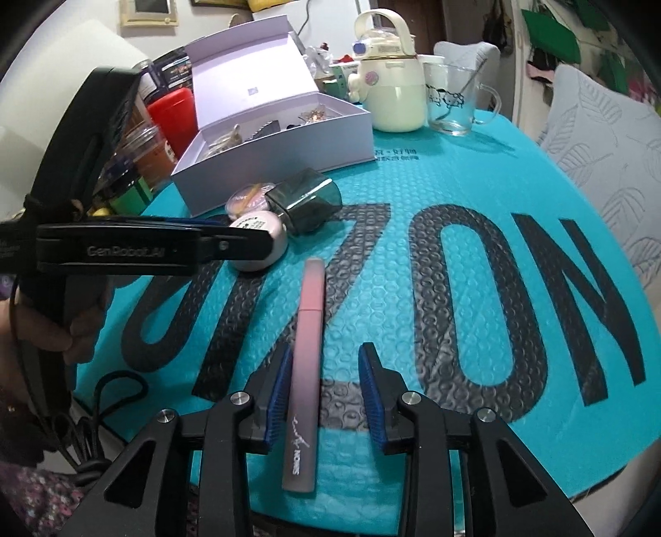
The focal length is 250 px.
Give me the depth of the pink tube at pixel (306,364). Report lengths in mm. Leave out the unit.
117
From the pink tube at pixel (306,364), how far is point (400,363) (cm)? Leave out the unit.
4.8
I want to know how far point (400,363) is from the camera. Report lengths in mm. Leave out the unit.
122
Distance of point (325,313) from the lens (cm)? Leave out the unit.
14.9
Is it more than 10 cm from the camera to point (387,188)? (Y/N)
Y.
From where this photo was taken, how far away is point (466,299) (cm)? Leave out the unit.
13.7
